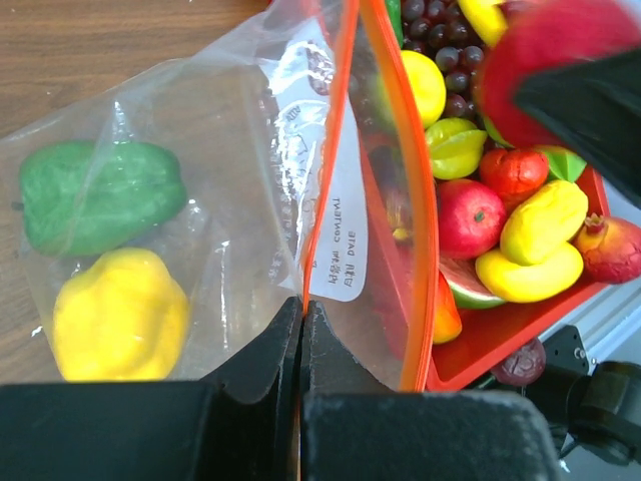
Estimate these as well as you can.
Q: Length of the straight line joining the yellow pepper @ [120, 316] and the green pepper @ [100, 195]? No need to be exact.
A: ~8 centimetres
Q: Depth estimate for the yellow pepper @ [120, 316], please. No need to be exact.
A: ~23 centimetres
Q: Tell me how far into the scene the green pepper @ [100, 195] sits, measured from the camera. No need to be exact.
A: ~26 centimetres
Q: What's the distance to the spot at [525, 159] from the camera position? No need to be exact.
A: ~36 centimetres
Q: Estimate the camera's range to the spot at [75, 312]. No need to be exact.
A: ~23 centimetres
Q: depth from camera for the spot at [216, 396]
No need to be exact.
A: ~4 centimetres
